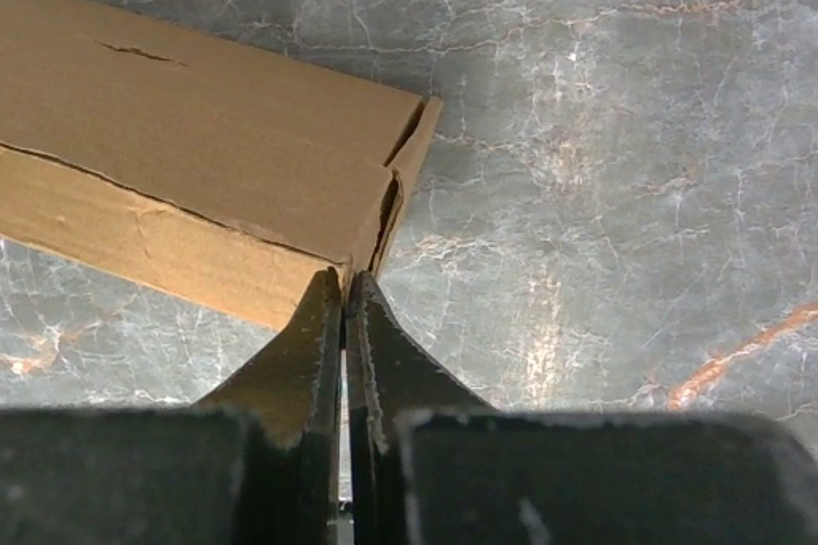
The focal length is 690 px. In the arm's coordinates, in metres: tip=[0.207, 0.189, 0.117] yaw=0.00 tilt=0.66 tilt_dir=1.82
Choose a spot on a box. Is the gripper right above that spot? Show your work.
Box: pixel (114, 137)
Where the gripper would land: (403, 180)
Offset right in the image ≈ -0.055 m
Offset up in the image ≈ 0.029 m
Image right, in the arm's axes = (cos(yaw), sin(yaw)) = (cos(0.00), sin(0.00)) = (1.000, 0.000)
Image up, in the arm's axes = (-sin(yaw), cos(yaw)) = (0.000, 1.000)
Move = offset right * image right + offset up * image up = -0.055 * (1.000, 0.000) + 0.029 * (0.000, 1.000) = (-0.055, 0.029) m
Goal = tip + move = (0.207, 0.189) + (-0.055, 0.029) = (0.152, 0.218) m
Distance to move = sqrt((-0.055)^2 + 0.029^2) = 0.062 m
Lined up (within 0.02 m)? 0.062 >= 0.02, so no
